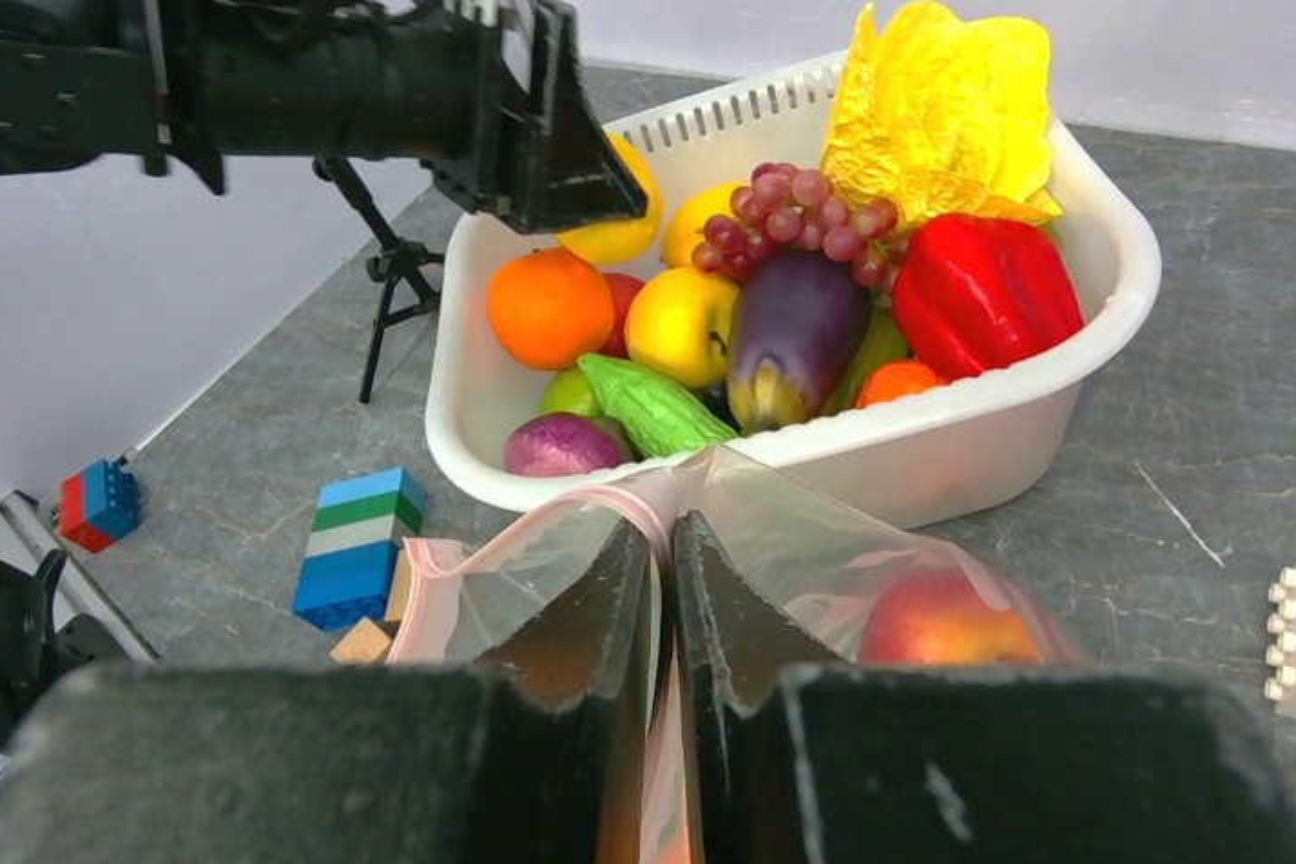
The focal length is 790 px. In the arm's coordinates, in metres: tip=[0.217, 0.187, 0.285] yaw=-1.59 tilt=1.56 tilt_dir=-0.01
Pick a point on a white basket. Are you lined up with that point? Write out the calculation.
White basket: at (938, 453)
Spot straight below the gripper: (829, 834)
Gap right in the image ≈ 0.074 m
Gap up in the image ≈ 0.131 m
Image right, in the arm's axes = (cos(yaw), sin(yaw)) = (cos(-1.59), sin(-1.59)) = (-0.019, -1.000)
Image up, in the arm's axes = (-sin(yaw), cos(yaw)) = (1.000, -0.019)
Move = gap right · image right + gap up · image up = 0.074 · (-0.019, -1.000) + 0.131 · (1.000, -0.019) = (0.130, -0.076) m
Target = tip + move = (0.217, 0.187) + (0.130, -0.076) = (0.347, 0.111) m
Length of the move = √(0.130² + (-0.076)²) = 0.151 m
Lined up (within 0.02 m)? 0.151 ≥ 0.02, so no
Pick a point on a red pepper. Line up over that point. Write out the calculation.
Red pepper: at (986, 308)
Spot straight below the gripper: (829, 834)
Gap right in the image ≈ 0.105 m
Gap up in the image ≈ 0.175 m
Image right, in the arm's axes = (cos(yaw), sin(yaw)) = (cos(-1.59), sin(-1.59)) = (-0.019, -1.000)
Image up, in the arm's axes = (-sin(yaw), cos(yaw)) = (1.000, -0.019)
Move = gap right · image right + gap up · image up = 0.105 · (-0.019, -1.000) + 0.175 · (1.000, -0.019) = (0.173, -0.108) m
Target = tip + move = (0.217, 0.187) + (0.173, -0.108) = (0.390, 0.079) m
Length of the move = √(0.173² + (-0.108)²) = 0.204 m
Already lined up (within 0.02 m)? 0.204 ≥ 0.02, so no
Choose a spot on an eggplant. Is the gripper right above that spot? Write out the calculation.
Eggplant: at (805, 307)
Spot straight below the gripper: (829, 834)
Gap right in the image ≈ 0.028 m (measured parallel to the ground, though from here the point appears left of the landing spot)
Gap up in the image ≈ 0.220 m
Image right, in the arm's axes = (cos(yaw), sin(yaw)) = (cos(-1.59), sin(-1.59)) = (-0.019, -1.000)
Image up, in the arm's axes = (-sin(yaw), cos(yaw)) = (1.000, -0.019)
Move = gap right · image right + gap up · image up = 0.028 · (-0.019, -1.000) + 0.220 · (1.000, -0.019) = (0.219, -0.032) m
Target = tip + move = (0.217, 0.187) + (0.219, -0.032) = (0.436, 0.155) m
Length of the move = √(0.219² + (-0.032)²) = 0.221 m
Lined up (within 0.02 m)? 0.221 ≥ 0.02, so no
